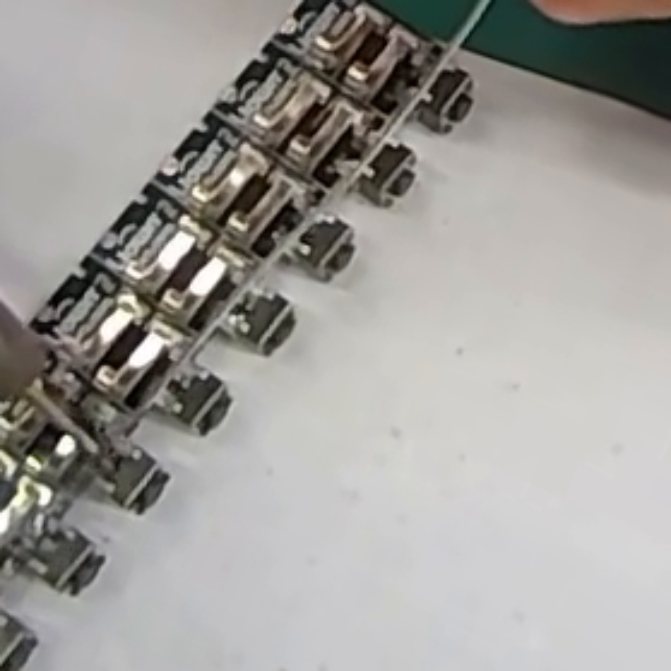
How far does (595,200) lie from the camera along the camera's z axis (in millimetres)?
161

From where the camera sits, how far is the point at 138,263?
0.511 feet

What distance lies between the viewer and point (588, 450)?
0.158 metres

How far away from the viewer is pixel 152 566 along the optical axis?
0.152m

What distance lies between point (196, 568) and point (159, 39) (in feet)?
0.203

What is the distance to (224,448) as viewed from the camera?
0.510 ft

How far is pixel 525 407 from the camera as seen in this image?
0.158m

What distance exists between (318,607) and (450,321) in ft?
0.116

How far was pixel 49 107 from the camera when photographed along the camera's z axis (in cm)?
16.0

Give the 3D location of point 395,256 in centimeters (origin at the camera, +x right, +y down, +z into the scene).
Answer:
(0.7, -0.9, 16.0)

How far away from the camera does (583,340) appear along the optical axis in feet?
0.522

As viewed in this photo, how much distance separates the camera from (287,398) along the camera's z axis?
15.7 centimetres

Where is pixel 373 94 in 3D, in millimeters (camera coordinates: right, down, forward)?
(4, -28, 159)

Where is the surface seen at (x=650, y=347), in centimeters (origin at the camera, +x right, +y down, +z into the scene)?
(3.6, 0.1, 15.9)

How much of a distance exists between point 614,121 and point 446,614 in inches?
2.35
